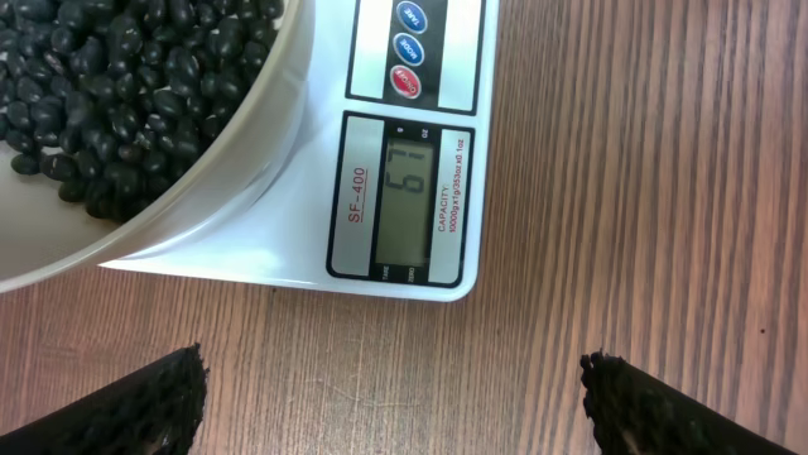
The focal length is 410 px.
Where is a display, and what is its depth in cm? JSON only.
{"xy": [402, 240], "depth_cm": 16.6}
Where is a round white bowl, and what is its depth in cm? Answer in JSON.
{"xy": [54, 240], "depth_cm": 13.2}
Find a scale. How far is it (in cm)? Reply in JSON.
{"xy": [362, 223], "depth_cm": 16.5}
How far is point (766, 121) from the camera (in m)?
0.19
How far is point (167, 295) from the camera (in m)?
0.18
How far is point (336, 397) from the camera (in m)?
0.18
